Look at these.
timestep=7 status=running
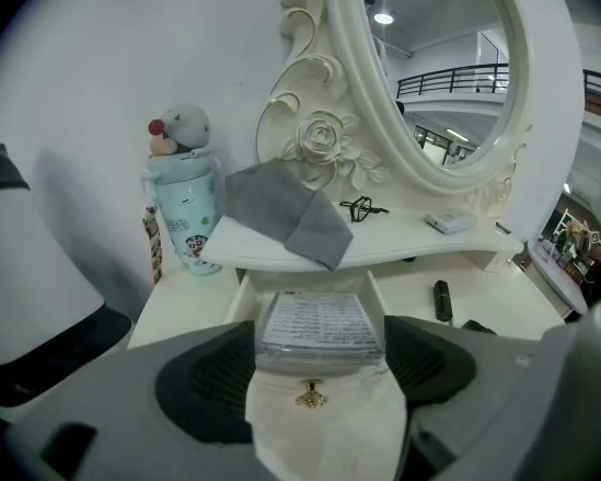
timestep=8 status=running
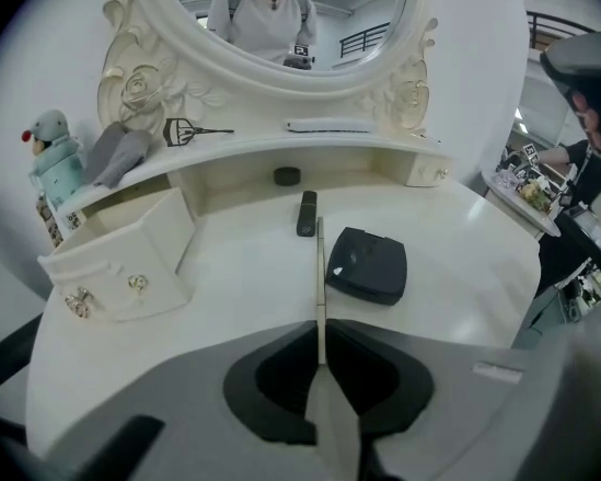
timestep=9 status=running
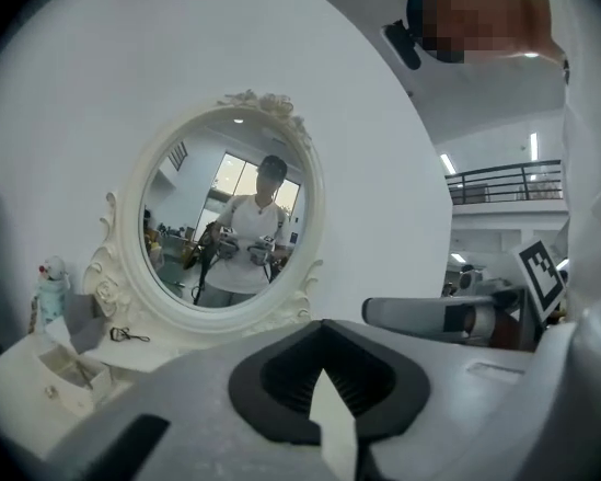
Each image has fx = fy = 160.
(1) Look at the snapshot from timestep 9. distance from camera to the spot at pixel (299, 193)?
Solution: 52.6 cm
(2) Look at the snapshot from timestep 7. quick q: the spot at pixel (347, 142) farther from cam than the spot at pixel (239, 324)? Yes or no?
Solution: yes
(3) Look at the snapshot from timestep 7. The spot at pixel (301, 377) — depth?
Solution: 10.2 cm
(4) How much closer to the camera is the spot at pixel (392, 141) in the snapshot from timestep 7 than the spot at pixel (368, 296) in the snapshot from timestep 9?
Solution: 44.5 cm
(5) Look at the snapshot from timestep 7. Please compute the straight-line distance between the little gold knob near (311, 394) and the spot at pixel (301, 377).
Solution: 1.7 cm
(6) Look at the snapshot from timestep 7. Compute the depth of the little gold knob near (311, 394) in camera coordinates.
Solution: 9.7 cm
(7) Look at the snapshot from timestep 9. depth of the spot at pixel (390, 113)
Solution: 70.9 cm
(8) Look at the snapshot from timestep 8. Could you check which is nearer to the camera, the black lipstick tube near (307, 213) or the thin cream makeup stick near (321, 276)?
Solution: the thin cream makeup stick
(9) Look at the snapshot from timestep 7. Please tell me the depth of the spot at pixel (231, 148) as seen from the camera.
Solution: 20.6 cm
